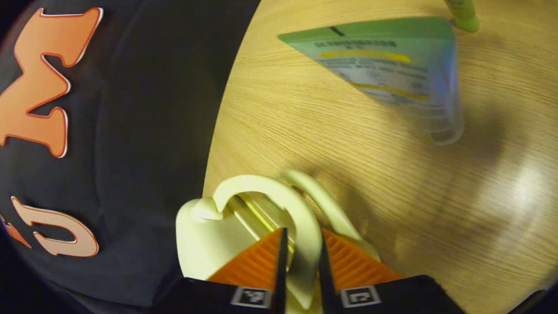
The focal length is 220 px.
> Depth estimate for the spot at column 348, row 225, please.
Its depth is about 14.2cm.
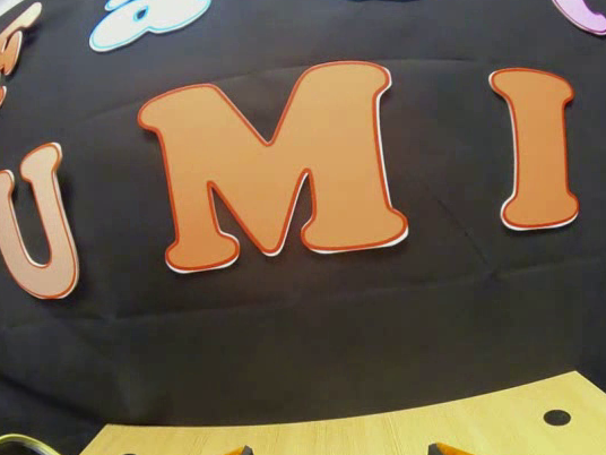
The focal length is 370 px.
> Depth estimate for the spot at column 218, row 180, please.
Its depth is about 51.2cm.
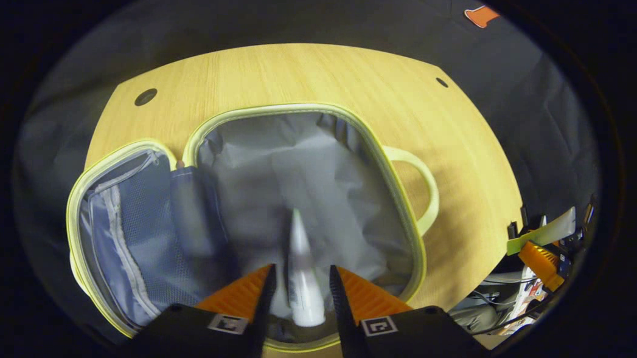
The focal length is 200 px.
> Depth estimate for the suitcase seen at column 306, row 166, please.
Its depth is about 27.7cm.
